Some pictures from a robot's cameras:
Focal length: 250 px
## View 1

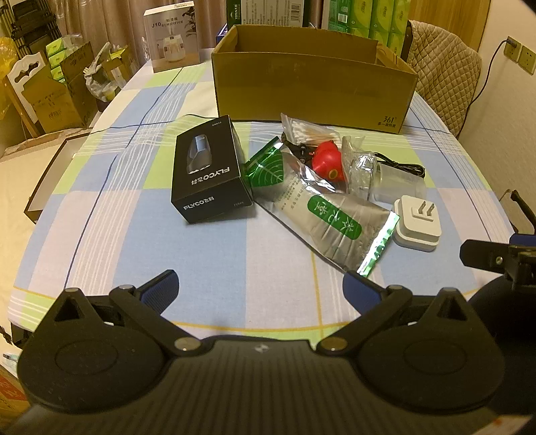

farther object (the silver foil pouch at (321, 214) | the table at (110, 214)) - The table.
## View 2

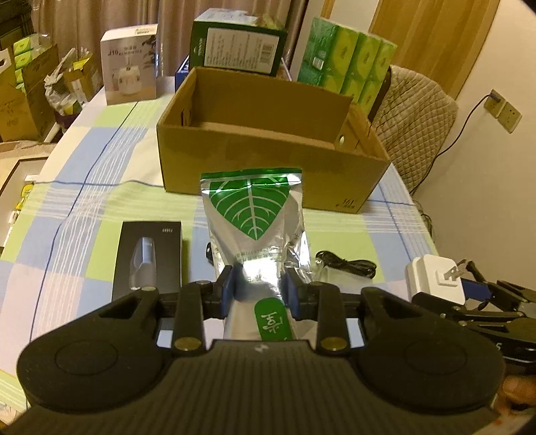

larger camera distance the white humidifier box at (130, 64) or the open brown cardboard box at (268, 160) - The white humidifier box.
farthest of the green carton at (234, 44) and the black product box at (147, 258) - The green carton.
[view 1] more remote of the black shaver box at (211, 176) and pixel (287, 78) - Pixel (287, 78).
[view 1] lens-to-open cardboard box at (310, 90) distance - 35.4 centimetres.
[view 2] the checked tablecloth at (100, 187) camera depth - 35.9 centimetres.
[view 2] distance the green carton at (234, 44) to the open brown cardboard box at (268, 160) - 31.4 centimetres.
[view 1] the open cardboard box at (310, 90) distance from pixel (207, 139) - 18.7 centimetres.
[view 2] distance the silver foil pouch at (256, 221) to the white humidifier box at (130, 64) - 53.7 centimetres.
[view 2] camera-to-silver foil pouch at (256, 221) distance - 16.3 centimetres.
